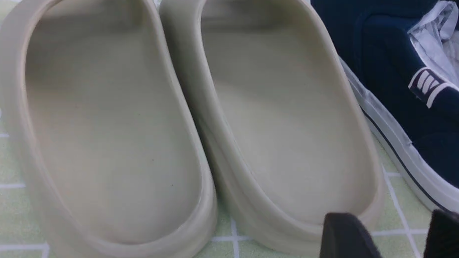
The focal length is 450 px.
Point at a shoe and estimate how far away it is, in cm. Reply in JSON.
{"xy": [105, 137], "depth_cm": 26.0}
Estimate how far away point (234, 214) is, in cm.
23.5
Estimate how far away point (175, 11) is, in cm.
29.2
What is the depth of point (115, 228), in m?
0.217
